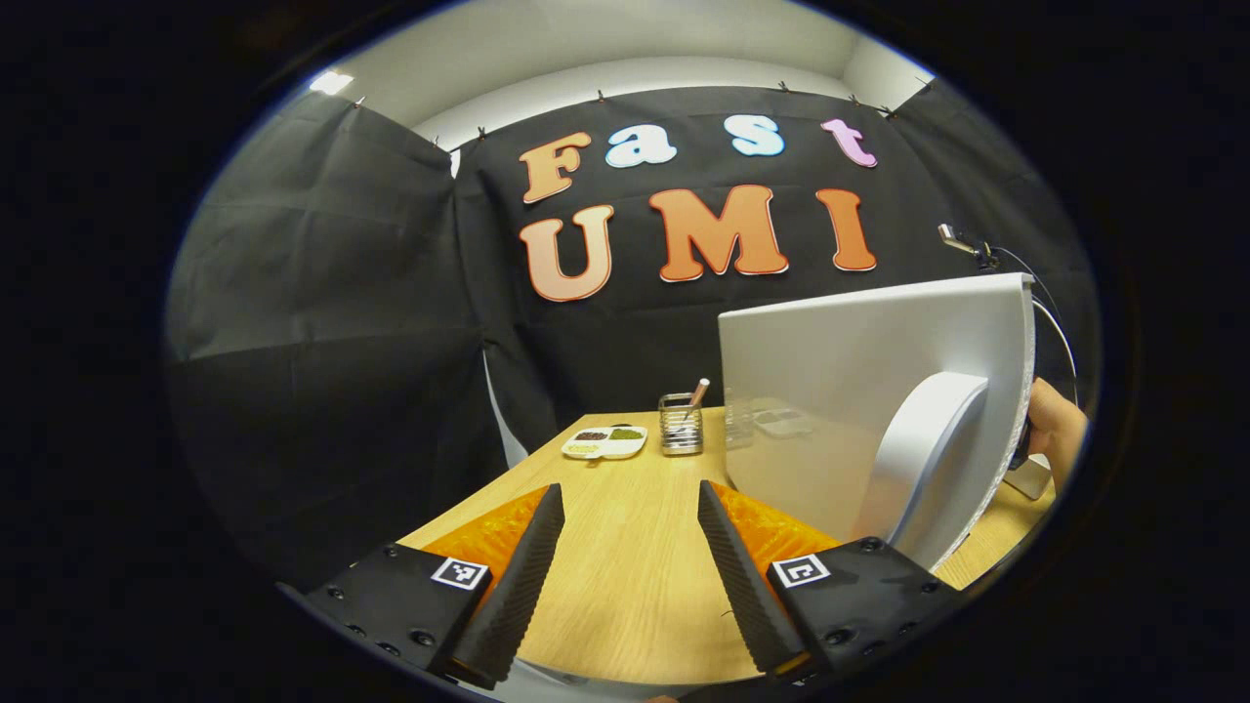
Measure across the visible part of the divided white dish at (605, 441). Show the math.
Actual size ≈ 16.6 cm
Edge pixels: (564, 442), (645, 442)
Apparent size = 645 − 564 = 81 px
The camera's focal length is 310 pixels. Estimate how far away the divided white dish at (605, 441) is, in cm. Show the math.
Depth = focal length × actual size ÷ apparent size = 310 × 16.6 ÷ 81 = 63.5 cm
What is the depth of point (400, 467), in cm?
60.5
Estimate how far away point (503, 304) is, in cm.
100.8
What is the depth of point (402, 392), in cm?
65.5
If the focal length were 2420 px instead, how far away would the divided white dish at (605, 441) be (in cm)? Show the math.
Depth = focal length × actual size ÷ apparent size = 2420 × 16.6 ÷ 81 = 496.0 cm
